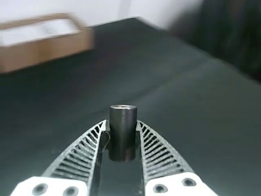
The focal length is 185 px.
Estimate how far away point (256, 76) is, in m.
0.80
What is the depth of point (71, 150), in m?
0.10
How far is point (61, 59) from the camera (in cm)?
40.3
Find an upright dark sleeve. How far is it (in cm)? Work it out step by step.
Location: (123, 139)
Edge pixels: (109, 132), (135, 133)
Size in pixels = sqrt((135 - 109)^2 + (133 - 132)^2) = 26 px
Physical size: about 1.7 cm
Distance = focal length * physical size / size in pixels = 185 * 1.7 / 26 = 12.1 cm
